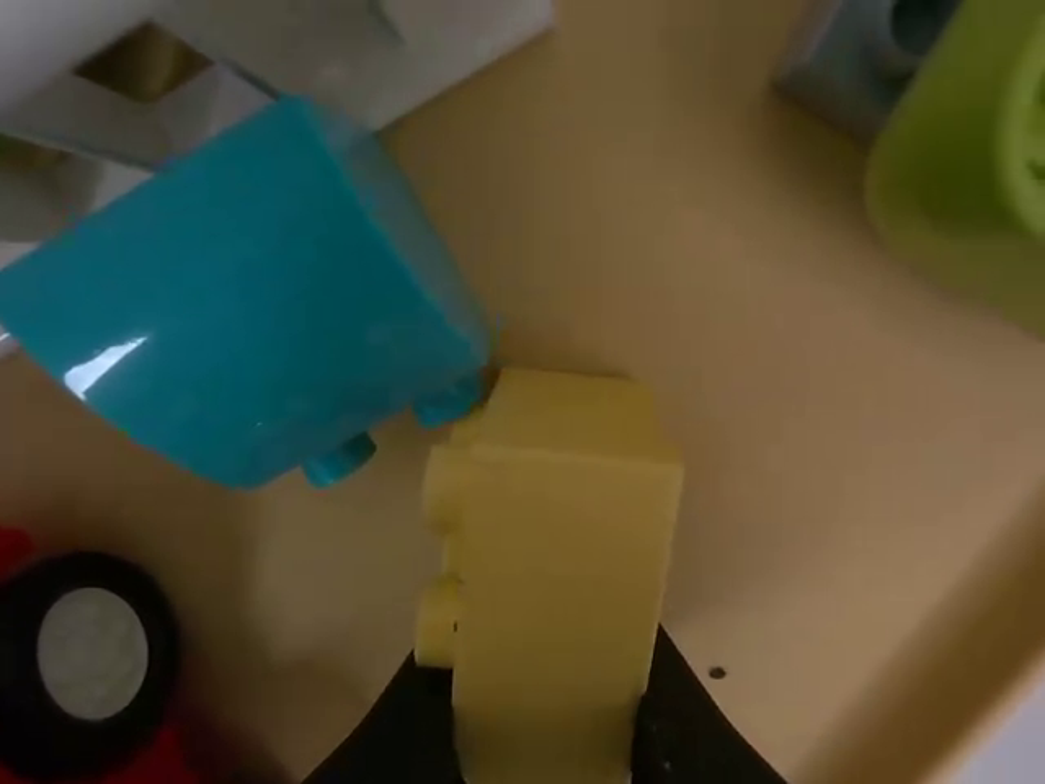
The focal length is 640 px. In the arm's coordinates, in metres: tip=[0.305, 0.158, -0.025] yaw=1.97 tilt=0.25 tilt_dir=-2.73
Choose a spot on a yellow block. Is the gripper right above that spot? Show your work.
Yellow block: at (562, 572)
Going straight down, the gripper lands at: (539, 629)
Gap right in the picture ≈ 0.002 m
Gap up in the picture ≈ 0.026 m
Picture right, in the arm's axes = (cos(yaw), sin(yaw)) = (cos(1.97), sin(1.97)) = (-0.389, 0.921)
Picture up, in the arm's axes = (-sin(yaw), cos(yaw)) = (-0.921, -0.389)
Move = gap right * picture right + gap up * picture up = 0.002 * (-0.389, 0.921) + 0.026 * (-0.921, -0.389) = (-0.025, -0.008) m
Target = tip + move = (0.305, 0.158) + (-0.025, -0.008) = (0.280, 0.150) m
Length of the move = sqrt((-0.025)^2 + (-0.008)^2) = 0.026 m
Lined up (within 0.02 m)? 0.026 >= 0.02, so no
